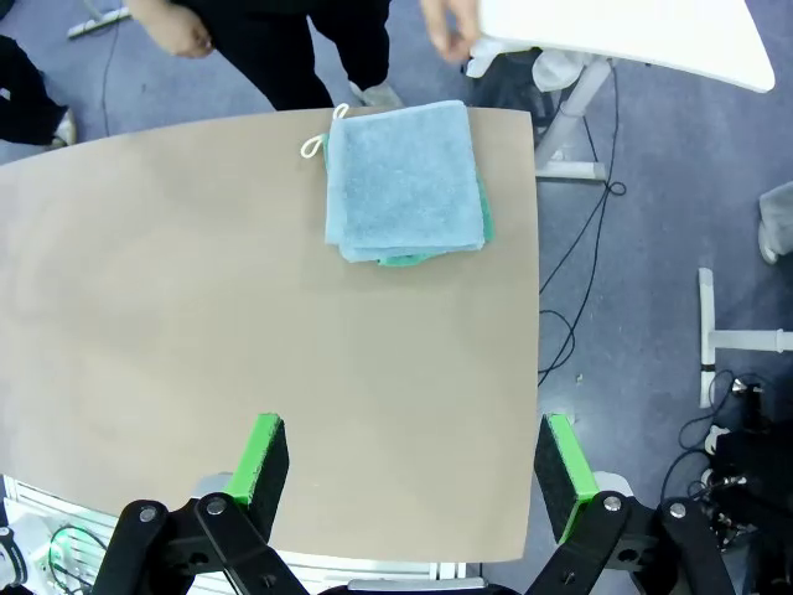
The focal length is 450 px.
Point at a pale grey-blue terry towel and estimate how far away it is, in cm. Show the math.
Location: (403, 191)
Opposite edges: (327, 190), (474, 174)
Apparent size = sqrt((474 - 327)^2 + (190 - 174)^2) = 148 px
Actual size ≈ 17.9 cm
Distance = focal length * actual size / apparent size = 450 * 17.9 / 148 = 54.4 cm
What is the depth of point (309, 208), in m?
0.560
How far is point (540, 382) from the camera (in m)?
1.397
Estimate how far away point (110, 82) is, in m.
1.563
